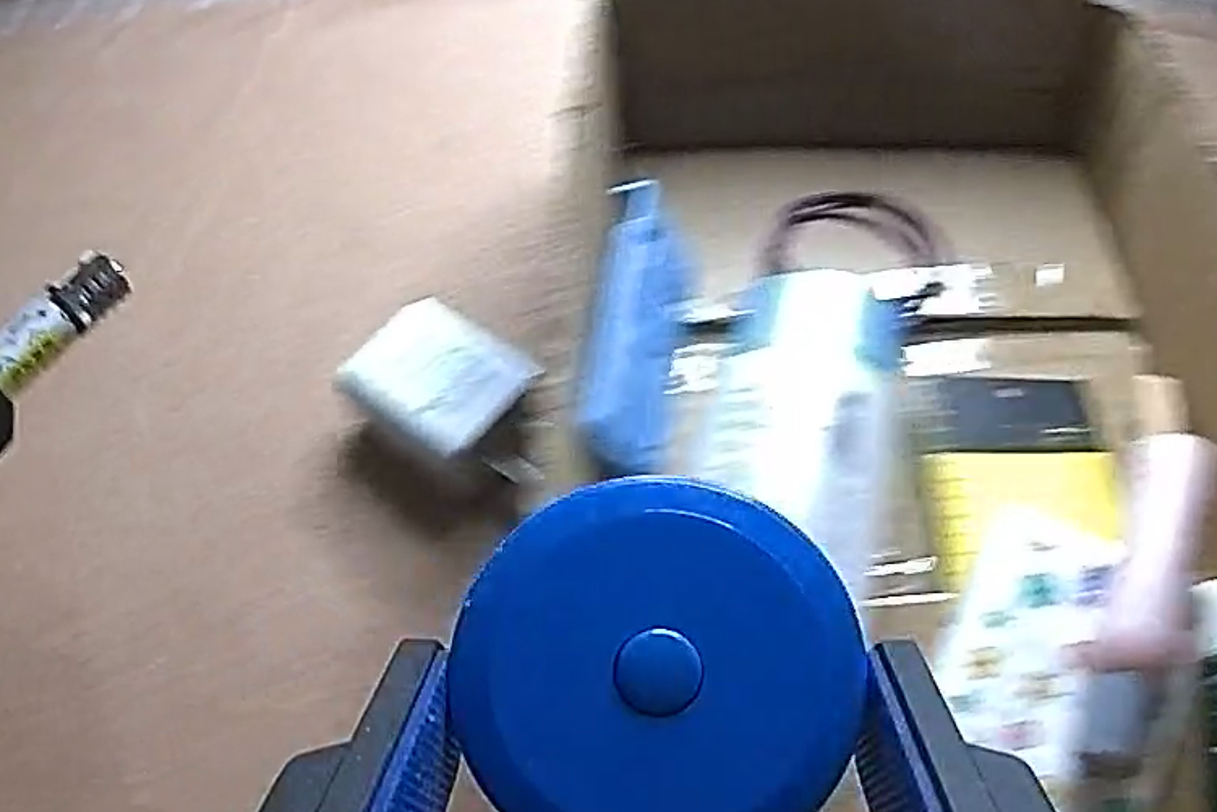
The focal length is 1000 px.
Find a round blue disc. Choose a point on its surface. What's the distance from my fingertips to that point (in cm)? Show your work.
Where the fingertips would meet: pixel (661, 683), depth ≈ 12.9 cm
Round blue disc: pixel (661, 653), depth ≈ 10.9 cm
Forward = object depth − fingertip depth = 10.9 − 12.9 = -2.0 cm
Right of the fingertips ≈ 0.0 cm
Down from the fingertips ≈ -0.9 cm
Straight-line distance = √(forward² + right² + down²) = √((-2.0)² + 0.0² + (-0.9)²) = 2.2 cm
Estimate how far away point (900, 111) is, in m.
0.31
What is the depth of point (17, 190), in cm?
35.7
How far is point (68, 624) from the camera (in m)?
0.24
